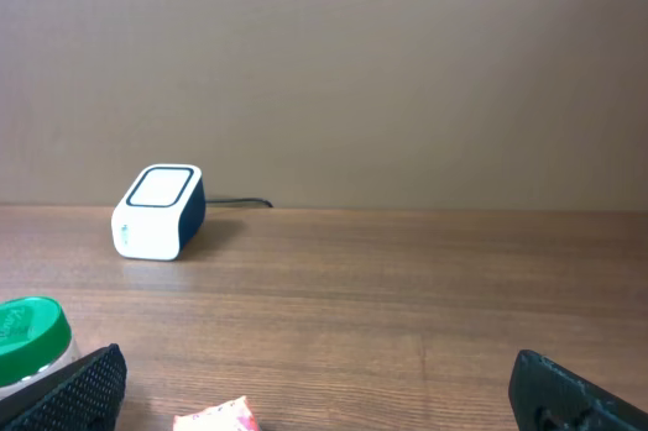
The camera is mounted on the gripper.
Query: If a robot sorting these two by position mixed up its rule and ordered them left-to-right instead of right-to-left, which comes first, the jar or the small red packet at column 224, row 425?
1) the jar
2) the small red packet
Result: 1
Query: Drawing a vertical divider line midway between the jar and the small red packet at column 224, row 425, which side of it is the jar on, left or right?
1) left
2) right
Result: 1
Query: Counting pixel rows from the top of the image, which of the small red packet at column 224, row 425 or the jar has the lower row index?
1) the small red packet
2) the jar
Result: 2
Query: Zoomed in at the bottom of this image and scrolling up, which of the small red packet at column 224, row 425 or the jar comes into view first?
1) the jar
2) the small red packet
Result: 2
